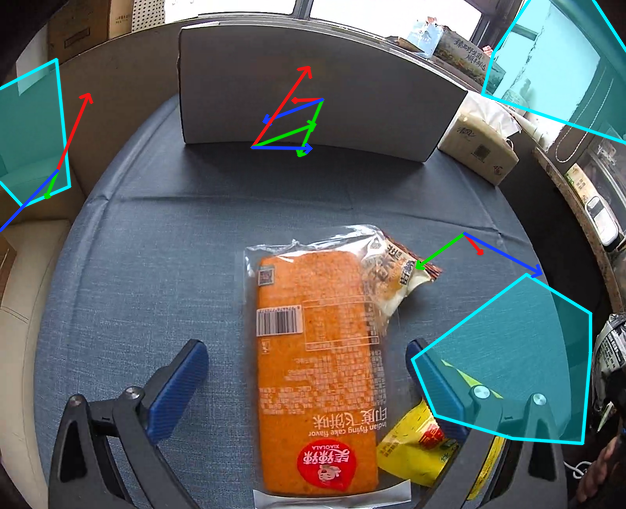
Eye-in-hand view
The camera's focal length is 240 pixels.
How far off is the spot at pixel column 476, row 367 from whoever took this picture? 141 millimetres
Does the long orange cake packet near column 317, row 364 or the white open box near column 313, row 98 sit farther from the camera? the white open box
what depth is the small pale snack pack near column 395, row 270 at 140 millimetres
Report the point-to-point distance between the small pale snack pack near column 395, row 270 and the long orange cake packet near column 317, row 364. 75 millimetres
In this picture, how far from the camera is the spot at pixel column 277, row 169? 193 millimetres
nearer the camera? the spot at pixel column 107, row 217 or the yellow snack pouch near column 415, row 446 the yellow snack pouch near column 415, row 446
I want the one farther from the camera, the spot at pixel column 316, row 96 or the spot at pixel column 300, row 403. the spot at pixel column 316, row 96
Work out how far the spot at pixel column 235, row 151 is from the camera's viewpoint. 197 millimetres
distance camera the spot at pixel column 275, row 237 157 millimetres
